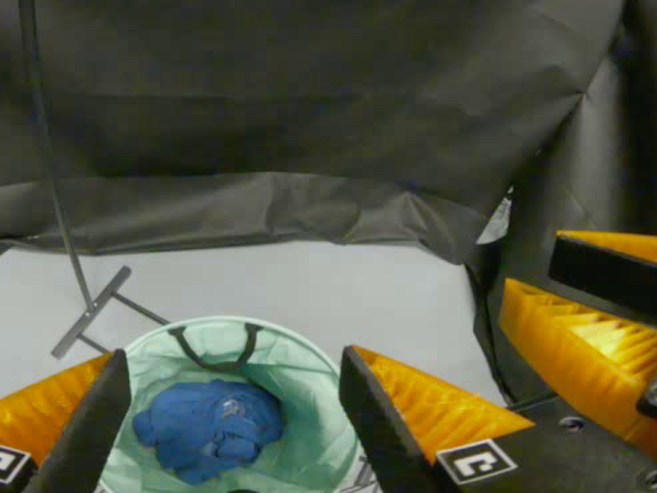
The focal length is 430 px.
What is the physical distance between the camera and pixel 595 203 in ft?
2.612

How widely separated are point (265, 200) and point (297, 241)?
0.219 meters

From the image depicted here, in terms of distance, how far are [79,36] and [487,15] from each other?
0.699 metres

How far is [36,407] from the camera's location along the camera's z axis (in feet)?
0.335

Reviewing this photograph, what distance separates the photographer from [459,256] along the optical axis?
1.209m

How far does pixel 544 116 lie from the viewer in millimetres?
845

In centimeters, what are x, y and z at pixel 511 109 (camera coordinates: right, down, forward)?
(42.1, -31.7, 83.8)

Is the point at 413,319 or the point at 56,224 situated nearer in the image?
the point at 56,224

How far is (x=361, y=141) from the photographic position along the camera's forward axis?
2.831 feet

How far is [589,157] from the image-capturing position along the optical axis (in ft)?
2.609

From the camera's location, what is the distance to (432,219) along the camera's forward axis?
1.143 metres

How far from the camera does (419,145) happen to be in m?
0.912

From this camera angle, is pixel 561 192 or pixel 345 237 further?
pixel 345 237

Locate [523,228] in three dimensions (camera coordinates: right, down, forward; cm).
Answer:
(50.5, -3.1, 101.4)

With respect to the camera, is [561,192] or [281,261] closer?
[561,192]

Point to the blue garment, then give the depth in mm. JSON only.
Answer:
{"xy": [208, 428], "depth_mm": 605}

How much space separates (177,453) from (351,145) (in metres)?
0.740

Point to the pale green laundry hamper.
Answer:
(312,468)

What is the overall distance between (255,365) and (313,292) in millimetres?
524
